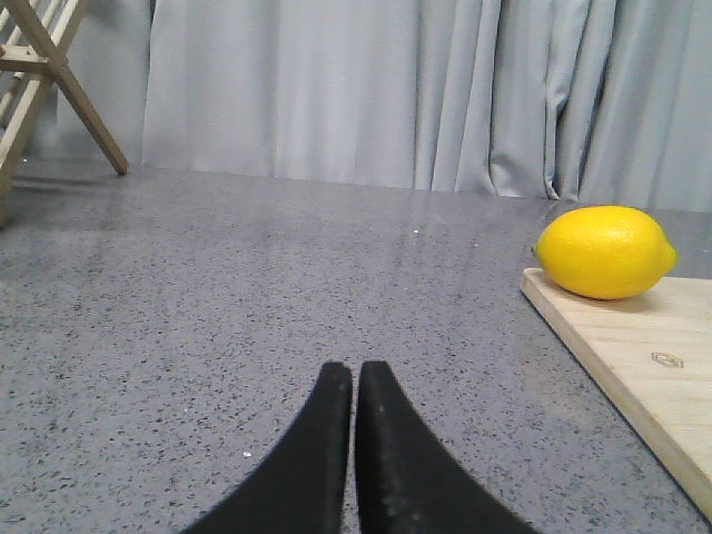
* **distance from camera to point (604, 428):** 11.1 inches
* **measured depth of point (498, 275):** 18.9 inches
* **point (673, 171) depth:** 31.4 inches
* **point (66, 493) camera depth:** 8.5 inches
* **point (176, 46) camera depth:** 27.6 inches
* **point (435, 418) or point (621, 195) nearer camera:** point (435, 418)
